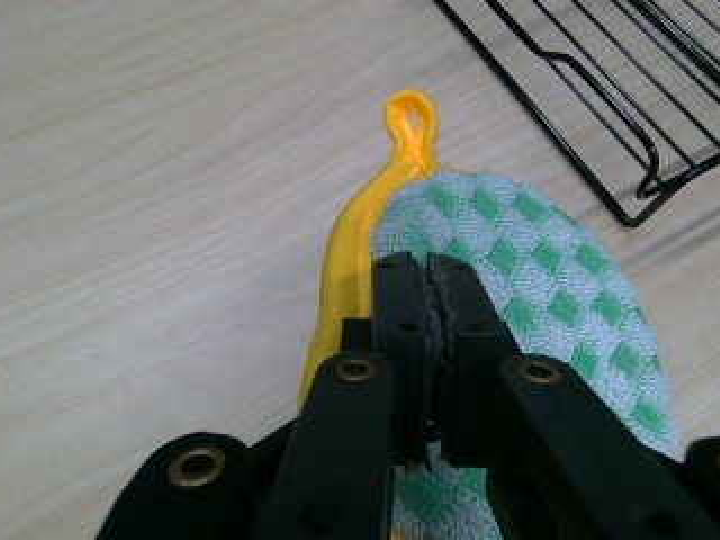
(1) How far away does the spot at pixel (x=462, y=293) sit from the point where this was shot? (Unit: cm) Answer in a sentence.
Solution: The spot at pixel (x=462, y=293) appears at a camera distance of 9.3 centimeters.
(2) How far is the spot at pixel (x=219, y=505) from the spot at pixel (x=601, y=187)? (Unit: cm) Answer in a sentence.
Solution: The straight-line distance between the spot at pixel (x=219, y=505) and the spot at pixel (x=601, y=187) is 22.8 centimeters.
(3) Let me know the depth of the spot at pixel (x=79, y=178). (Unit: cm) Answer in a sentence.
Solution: The spot at pixel (x=79, y=178) has a depth from the camera of 24.0 centimeters.
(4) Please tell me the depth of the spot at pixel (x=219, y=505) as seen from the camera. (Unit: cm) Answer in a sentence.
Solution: The distance between the lens and the spot at pixel (x=219, y=505) is 5.4 centimeters.
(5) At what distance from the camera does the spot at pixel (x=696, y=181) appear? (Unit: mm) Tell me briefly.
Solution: The depth of the spot at pixel (x=696, y=181) is 235 millimeters.
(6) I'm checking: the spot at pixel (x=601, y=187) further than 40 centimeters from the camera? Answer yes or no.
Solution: No
